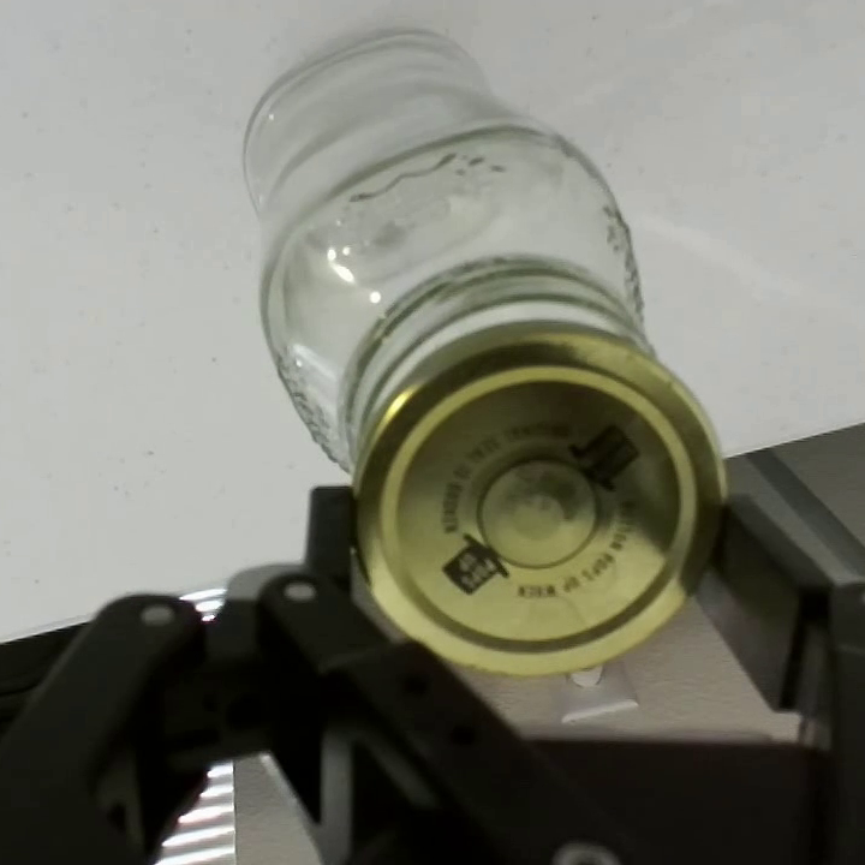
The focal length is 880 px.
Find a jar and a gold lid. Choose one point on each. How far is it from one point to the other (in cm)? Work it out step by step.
Jar: pixel (479, 386), depth: about 14.5 cm
Gold lid: pixel (538, 472), depth: about 15.2 cm
Offset in the image plane: about 1.8 cm
Depth offset = 15.2 - 14.5 = 0.7 cm
Straight-line distance = sqrt(offset in the image plane^2 + depth offset^2) = sqrt(1.8^2 + 0.7^2) = 1.9 cm
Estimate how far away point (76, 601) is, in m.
0.399
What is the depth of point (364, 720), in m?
0.091
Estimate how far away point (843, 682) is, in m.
0.097
